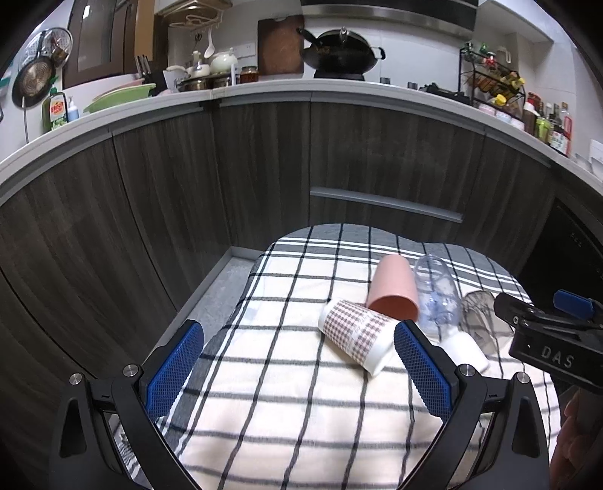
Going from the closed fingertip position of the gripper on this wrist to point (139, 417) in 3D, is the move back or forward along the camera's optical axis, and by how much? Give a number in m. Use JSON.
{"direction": "back", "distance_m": 0.089}

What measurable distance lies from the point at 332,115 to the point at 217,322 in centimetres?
86.5

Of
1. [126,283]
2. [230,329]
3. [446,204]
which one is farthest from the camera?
[446,204]

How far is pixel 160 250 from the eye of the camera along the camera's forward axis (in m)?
0.65

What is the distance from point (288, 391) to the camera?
0.761ft

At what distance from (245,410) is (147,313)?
58.9 centimetres

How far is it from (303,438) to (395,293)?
0.648 feet

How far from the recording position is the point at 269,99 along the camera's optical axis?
2.109 ft

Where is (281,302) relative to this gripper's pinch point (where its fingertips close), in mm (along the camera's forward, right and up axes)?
(210, -26, -35)

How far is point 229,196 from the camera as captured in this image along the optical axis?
3.073 ft

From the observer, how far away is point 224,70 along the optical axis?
901 mm

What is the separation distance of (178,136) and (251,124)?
0.26 m

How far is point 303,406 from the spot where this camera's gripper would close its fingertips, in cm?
15.8

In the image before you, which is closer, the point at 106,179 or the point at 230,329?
the point at 230,329

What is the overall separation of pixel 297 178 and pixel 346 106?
1.029 feet

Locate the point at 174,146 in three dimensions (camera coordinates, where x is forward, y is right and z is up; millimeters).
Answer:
(599, -395, 346)

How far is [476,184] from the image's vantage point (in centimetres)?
60.1

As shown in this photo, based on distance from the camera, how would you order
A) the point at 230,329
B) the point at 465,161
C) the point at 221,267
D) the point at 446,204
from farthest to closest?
the point at 221,267 → the point at 446,204 → the point at 465,161 → the point at 230,329

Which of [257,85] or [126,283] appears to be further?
[257,85]

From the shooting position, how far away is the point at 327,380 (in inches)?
9.58

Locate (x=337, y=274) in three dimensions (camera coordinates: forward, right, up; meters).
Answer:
(0.390, 0.065, -0.031)

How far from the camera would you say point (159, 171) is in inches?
22.49

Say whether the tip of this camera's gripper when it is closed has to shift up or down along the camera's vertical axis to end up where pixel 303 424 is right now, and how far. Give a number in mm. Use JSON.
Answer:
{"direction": "down", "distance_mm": 145}

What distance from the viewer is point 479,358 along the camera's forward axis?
18.3 centimetres

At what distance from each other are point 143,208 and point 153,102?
307 millimetres

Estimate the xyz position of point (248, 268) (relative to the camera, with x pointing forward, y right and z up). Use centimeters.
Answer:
(110.9, -24.4, -6.2)

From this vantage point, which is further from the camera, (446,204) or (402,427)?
(446,204)
